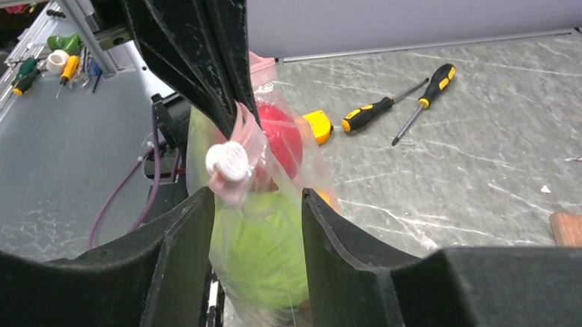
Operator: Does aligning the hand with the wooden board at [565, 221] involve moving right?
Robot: yes
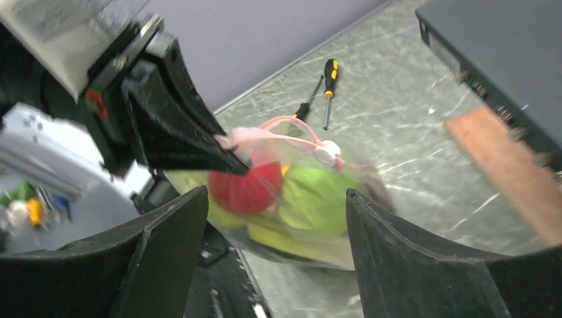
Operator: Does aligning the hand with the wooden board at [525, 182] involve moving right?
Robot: yes
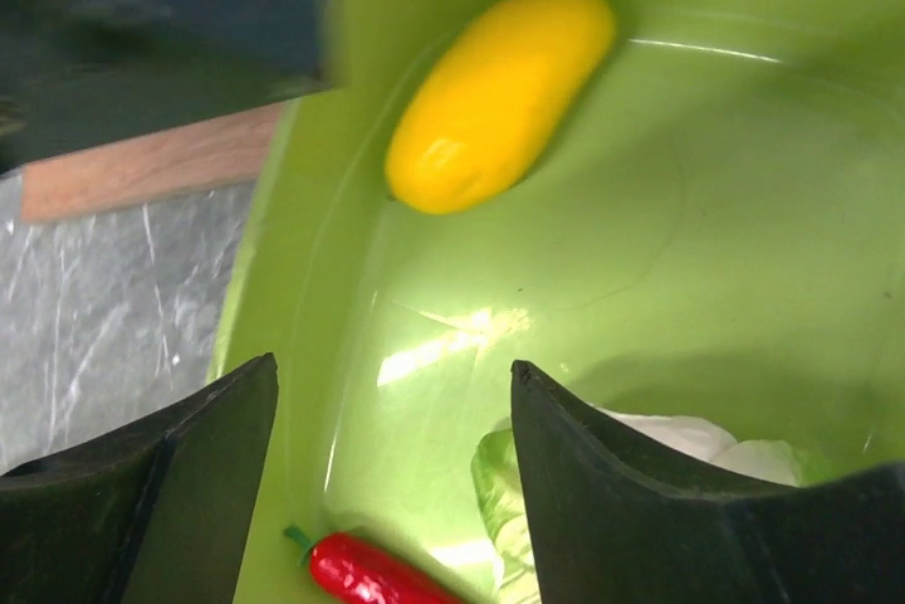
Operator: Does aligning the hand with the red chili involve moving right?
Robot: no
